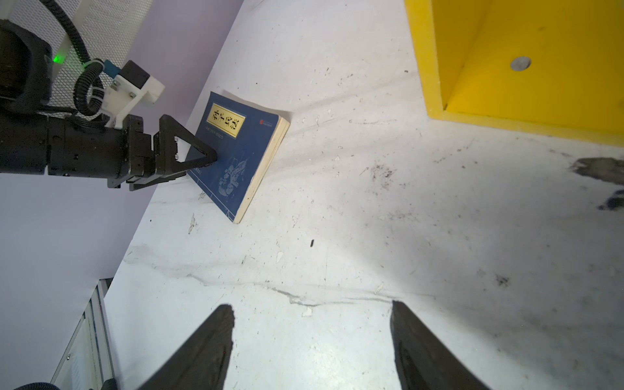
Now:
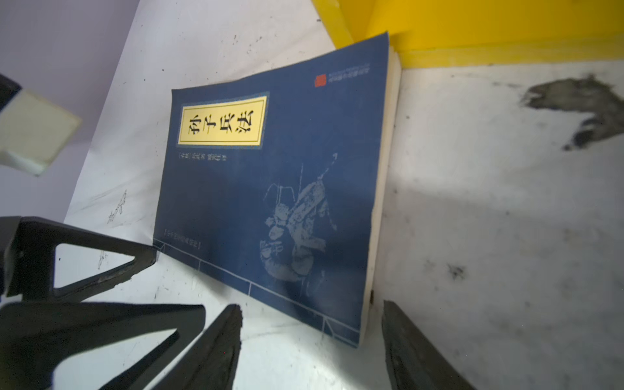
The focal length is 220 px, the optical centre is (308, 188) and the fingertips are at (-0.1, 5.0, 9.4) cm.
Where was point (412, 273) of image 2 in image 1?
[466, 276]
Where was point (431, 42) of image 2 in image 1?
[505, 114]
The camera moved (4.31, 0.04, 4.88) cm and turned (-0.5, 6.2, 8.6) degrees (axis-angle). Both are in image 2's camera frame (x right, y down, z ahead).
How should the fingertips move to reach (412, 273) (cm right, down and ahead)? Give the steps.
Match in image 1: (466, 276)
Lens distortion: small
Without the rotation = (466, 276) rotated by (0.5, -6.2, -8.6) degrees = (442, 247)
Parallax in x = 442 − 412 = 30 px
Pixels from centre = 442 − 308 = 134 px
Depth = (focal length × move right − pixels from centre × move ahead) ÷ parallax = (220 × 4.31 − 134 × 4.88) ÷ 30 = (948.2 − 653.92) ÷ 30 = 294.28 ÷ 30 = 9.8 cm
Right of the camera ≈ 4.7 cm
Down from the camera ≈ 3.6 cm
From the fingertips = (right, down, depth) − fingertips = (4.7, 3.6, 9.8) − (-0.1, 5.0, 9.4) = (4.8, -1.4, 0.4) cm
Between the fingers? maybe
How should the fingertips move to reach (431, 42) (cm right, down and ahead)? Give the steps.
Match in image 1: (505, 114)
Lens distortion: small
Without the rotation = (505, 114) rotated by (0.5, -6.2, -8.6) degrees = (454, 93)
Parallax in y = 93 − 42 = 51 px
Pixels from centre = 93 − 188 = -95 px
Depth = (focal length × move down − pixels from centre × move ahead) ÷ parallax = (220 × 0.04 − (-95) × 4.88) ÷ 51 = (8.8 − (-463.6)) ÷ 51 = 472.4 ÷ 51 = 9.3 cm
Right of the camera ≈ 5.2 cm
Down from the camera ≈ -5.8 cm
From the fingertips = (right, down, depth) − fingertips = (5.2, -5.8, 9.3) − (-0.1, 5.0, 9.4) = (5.3, -10.8, -0.1) cm
Between the fingers? no
